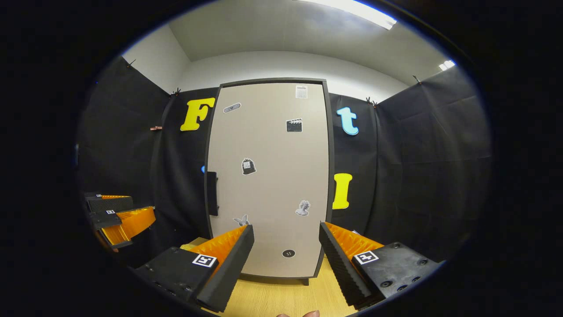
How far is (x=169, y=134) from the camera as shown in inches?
28.50

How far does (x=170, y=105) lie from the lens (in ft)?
2.408

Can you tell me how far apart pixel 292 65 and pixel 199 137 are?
1132 millimetres

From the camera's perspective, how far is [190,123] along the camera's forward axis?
78.7 cm

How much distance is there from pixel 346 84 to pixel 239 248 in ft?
5.048

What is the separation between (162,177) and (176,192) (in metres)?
0.149

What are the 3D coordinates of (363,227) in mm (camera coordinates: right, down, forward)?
(601, 554, 820)

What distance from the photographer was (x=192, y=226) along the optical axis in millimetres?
708

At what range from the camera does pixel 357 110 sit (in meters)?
0.933

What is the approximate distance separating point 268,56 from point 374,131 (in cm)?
128.4

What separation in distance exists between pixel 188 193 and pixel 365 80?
1.963 meters

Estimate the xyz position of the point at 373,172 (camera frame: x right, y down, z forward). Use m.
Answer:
(0.663, 0.086, 0.876)

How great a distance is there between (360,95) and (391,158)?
0.773 metres

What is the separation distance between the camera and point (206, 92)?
0.848 metres

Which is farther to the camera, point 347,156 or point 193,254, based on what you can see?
point 347,156

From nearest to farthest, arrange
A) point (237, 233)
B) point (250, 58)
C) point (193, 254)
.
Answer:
point (193, 254)
point (237, 233)
point (250, 58)

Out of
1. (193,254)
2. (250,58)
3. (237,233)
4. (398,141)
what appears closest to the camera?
(193,254)

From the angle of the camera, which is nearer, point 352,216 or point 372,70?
point 352,216

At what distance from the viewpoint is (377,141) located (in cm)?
90.1

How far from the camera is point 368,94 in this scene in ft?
3.562

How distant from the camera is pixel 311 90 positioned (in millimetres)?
352

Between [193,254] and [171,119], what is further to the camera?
[171,119]

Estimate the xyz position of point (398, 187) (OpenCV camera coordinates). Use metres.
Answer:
(0.746, 0.185, 0.670)
